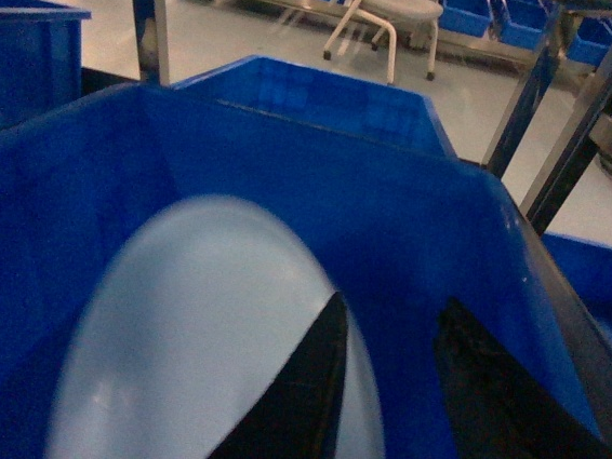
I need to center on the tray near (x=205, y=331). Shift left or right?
left

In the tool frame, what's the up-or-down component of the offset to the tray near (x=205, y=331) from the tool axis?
74 mm down

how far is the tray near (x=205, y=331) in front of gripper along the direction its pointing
63 mm

